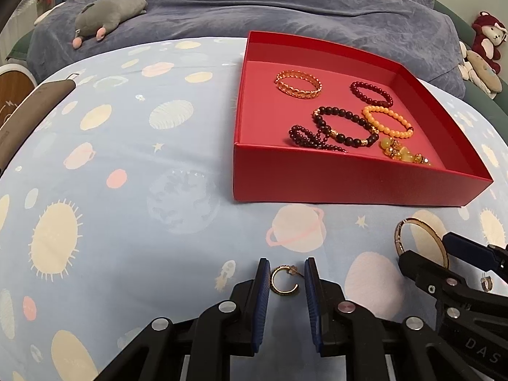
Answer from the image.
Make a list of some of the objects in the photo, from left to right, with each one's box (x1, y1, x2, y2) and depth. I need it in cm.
red box: [233, 31, 492, 206], 11.9 cm
black bead bracelet: [313, 106, 379, 148], 19.9 cm
black bead bracelet: [350, 81, 393, 108], 26.2 cm
amber bracelet: [362, 106, 413, 139], 23.3 cm
yellow bead jewelry: [380, 137, 430, 165], 21.3 cm

